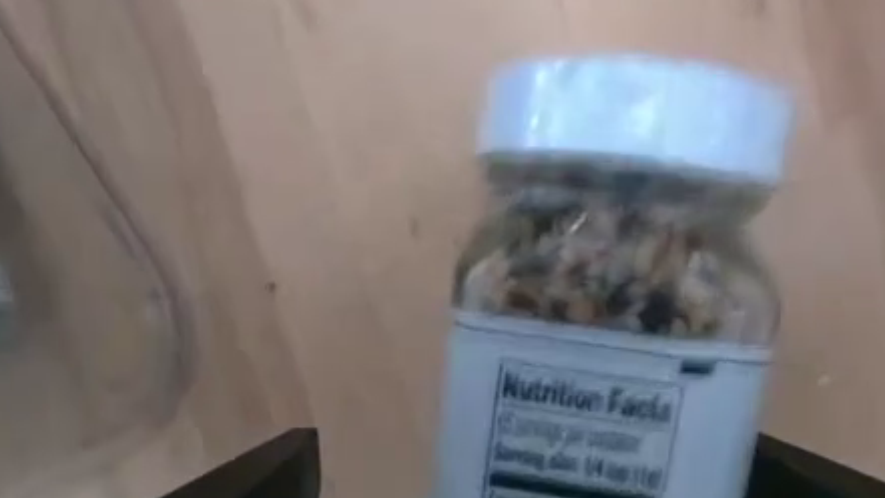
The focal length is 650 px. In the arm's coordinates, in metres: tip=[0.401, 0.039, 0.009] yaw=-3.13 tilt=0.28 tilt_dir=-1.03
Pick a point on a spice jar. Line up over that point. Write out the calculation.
Spice jar: at (611, 380)
Where the gripper would land: (524, 458)
Offset right in the picture ~ 0.011 m
Offset up in the picture ~ 0.018 m
Picture right, in the arm's axes = (cos(yaw), sin(yaw)) = (cos(-3.13), sin(-3.13)) = (-1.000, -0.012)
Picture up, in the arm's axes = (-sin(yaw), cos(yaw)) = (0.012, -1.000)
Move = offset right * picture right + offset up * picture up = 0.011 * (-1.000, -0.012) + 0.018 * (0.012, -1.000) = (-0.011, -0.018) m
New position = tip + move = (0.401, 0.039) + (-0.011, -0.018) = (0.390, 0.021) m
Distance to move = sqrt((-0.011)**2 + (-0.018)**2) = 0.021 m
Already lined up (within 0.02 m)? 0.021 >= 0.02, so no
